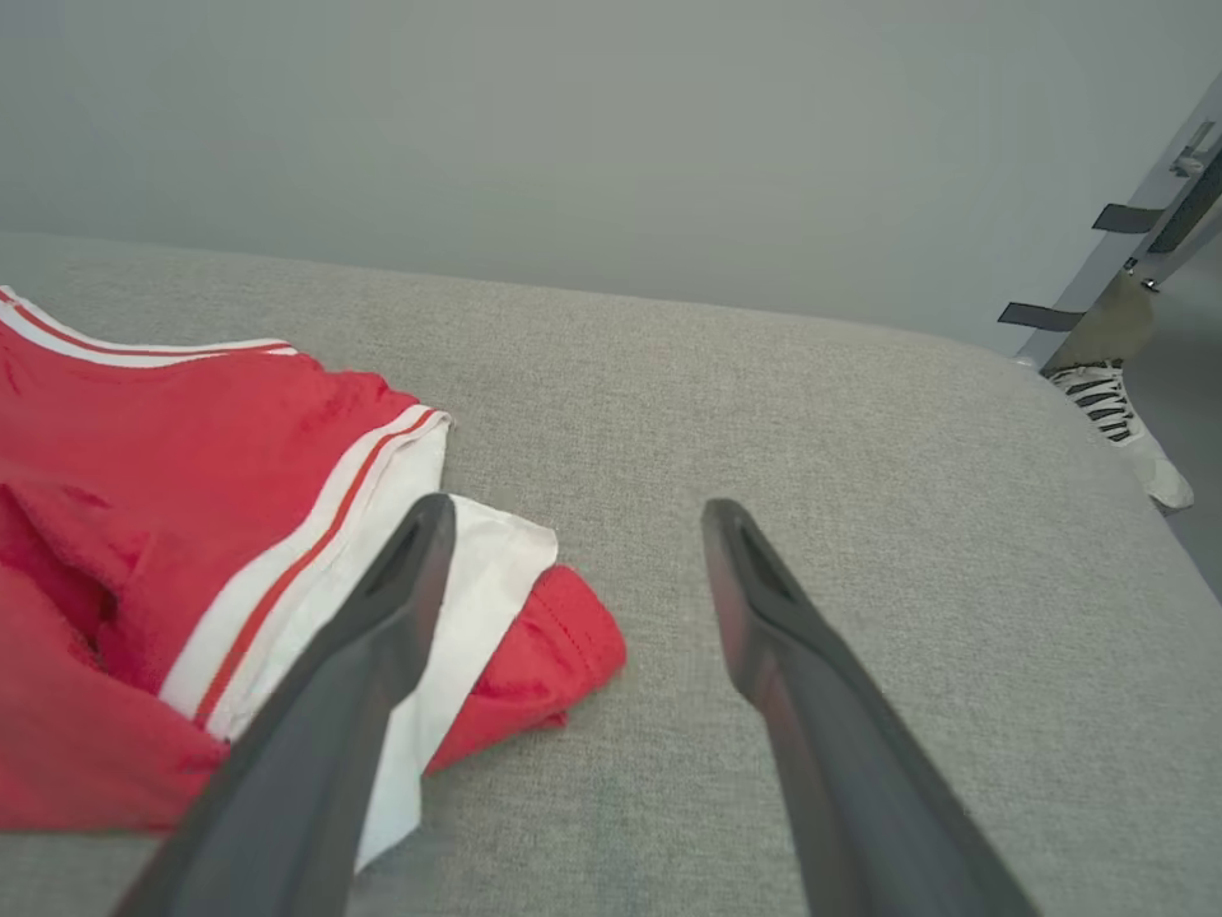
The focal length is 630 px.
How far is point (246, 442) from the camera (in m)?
0.23
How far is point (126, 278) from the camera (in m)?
0.34
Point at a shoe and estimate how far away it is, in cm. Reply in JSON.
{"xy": [1091, 383], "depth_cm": 69.0}
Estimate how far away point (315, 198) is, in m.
0.56
